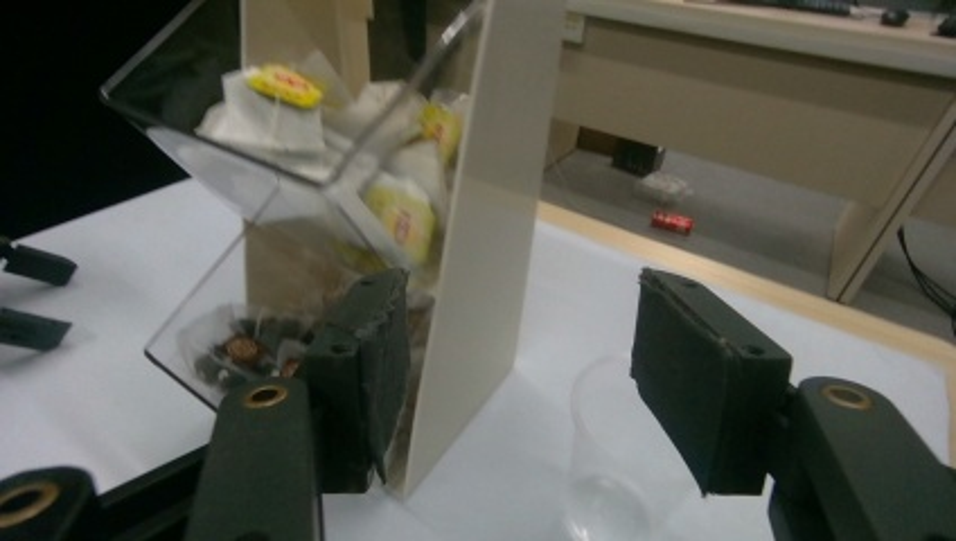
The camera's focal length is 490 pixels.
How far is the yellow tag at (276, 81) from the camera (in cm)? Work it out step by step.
Physical size: about 3.0 cm
Edges: (251, 72), (321, 97)
Size in pixels = sqrt((321 - 251)^2 + (97 - 72)^2) = 74 px
Distance = focal length * physical size / size in pixels = 490 * 3.0 / 74 = 19.9 cm
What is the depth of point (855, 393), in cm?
6.4
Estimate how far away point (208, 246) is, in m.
0.452
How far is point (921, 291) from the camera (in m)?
1.553
